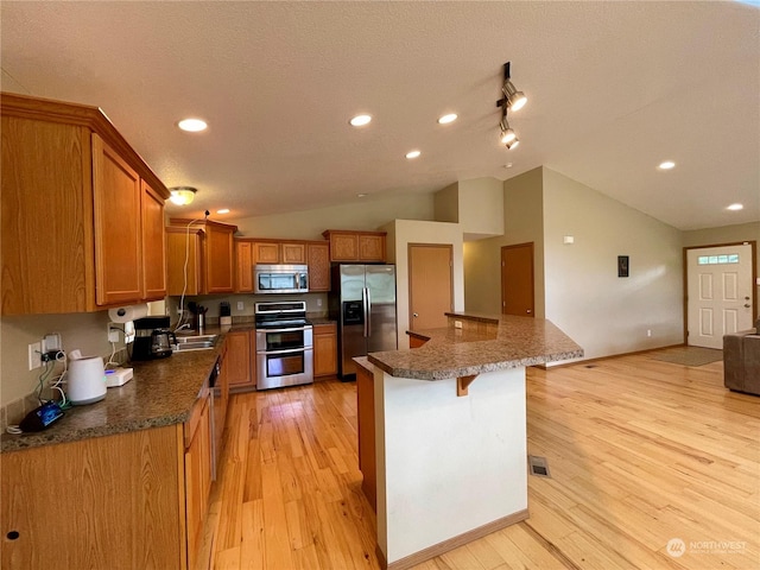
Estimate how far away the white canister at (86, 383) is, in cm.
145.2
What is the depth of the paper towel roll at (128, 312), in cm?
193.2
